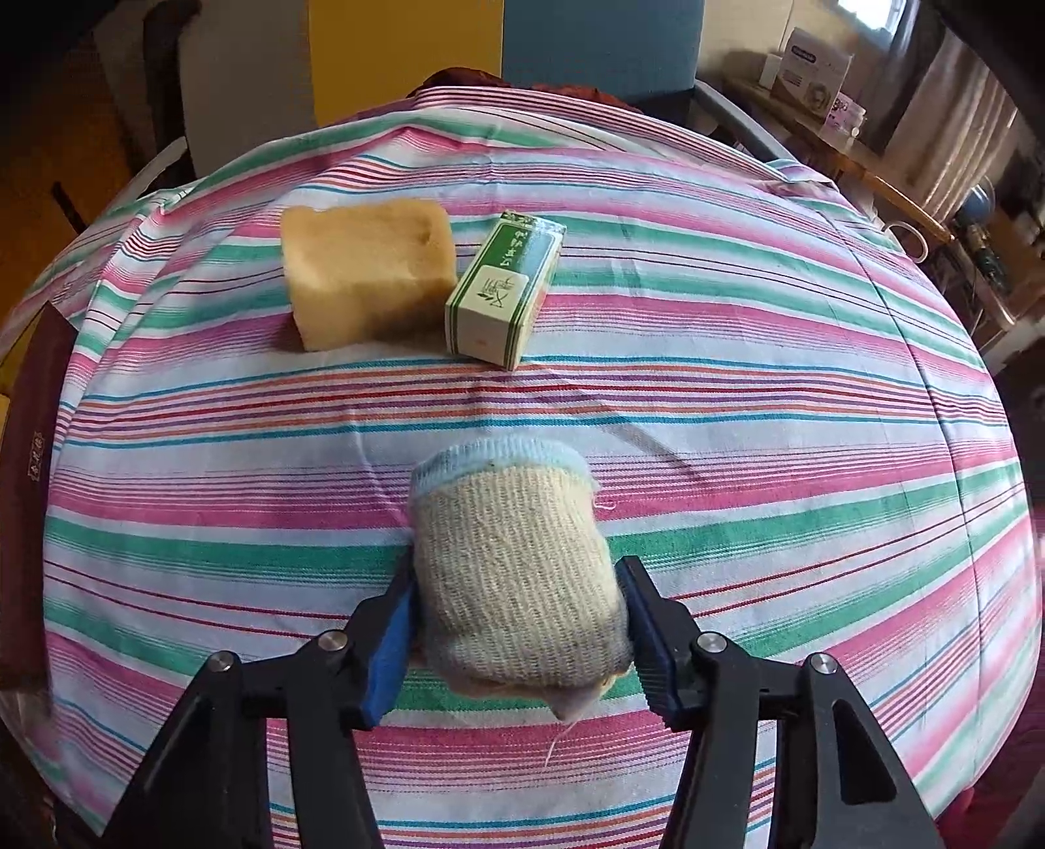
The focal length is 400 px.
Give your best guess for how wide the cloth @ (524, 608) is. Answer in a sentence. The breadth of the cloth @ (524, 608) is about 51 mm.
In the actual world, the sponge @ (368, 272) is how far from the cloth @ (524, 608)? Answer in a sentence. The distance of the sponge @ (368, 272) from the cloth @ (524, 608) is about 126 mm.
